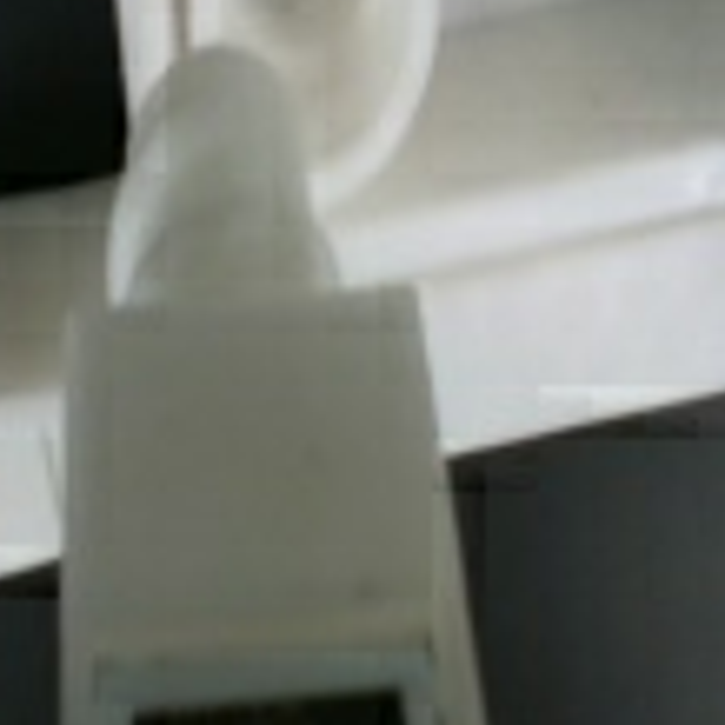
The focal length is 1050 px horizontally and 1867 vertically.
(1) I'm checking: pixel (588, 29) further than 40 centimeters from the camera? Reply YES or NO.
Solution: NO
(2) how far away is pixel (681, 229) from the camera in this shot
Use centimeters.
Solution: 16.9
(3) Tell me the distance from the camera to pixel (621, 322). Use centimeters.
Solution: 17.3
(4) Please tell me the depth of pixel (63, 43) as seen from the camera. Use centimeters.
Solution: 16.9
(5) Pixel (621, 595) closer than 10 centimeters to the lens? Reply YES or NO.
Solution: NO
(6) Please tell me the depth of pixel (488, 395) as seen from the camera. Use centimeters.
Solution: 17.5
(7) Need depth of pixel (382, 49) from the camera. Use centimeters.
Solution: 15.5
